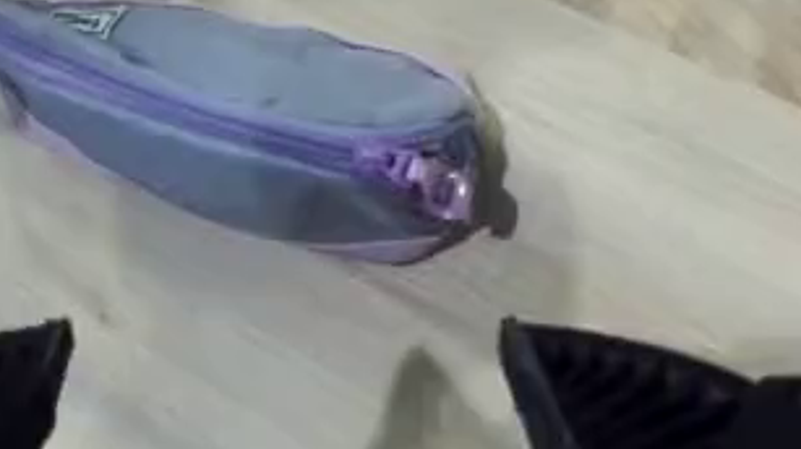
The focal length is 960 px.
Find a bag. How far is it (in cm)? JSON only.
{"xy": [243, 113], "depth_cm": 31.9}
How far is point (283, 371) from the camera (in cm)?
41.0
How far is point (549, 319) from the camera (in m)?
0.373
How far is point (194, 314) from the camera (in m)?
0.426
